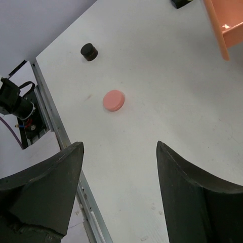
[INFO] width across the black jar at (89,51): 53 mm
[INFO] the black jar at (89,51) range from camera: 605 mm
